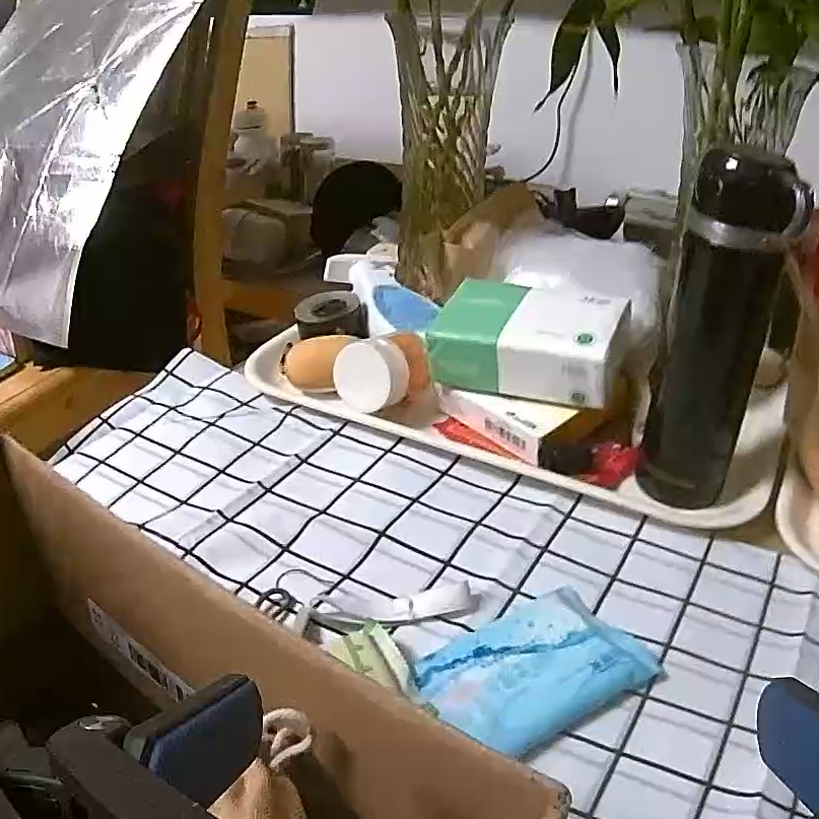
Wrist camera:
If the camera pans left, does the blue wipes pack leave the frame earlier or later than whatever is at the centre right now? Earlier
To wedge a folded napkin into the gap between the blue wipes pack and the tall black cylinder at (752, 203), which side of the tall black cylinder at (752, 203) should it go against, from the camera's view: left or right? Left
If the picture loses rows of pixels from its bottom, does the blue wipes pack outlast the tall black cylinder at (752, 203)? No
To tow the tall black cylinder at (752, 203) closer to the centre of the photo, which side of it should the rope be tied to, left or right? Left
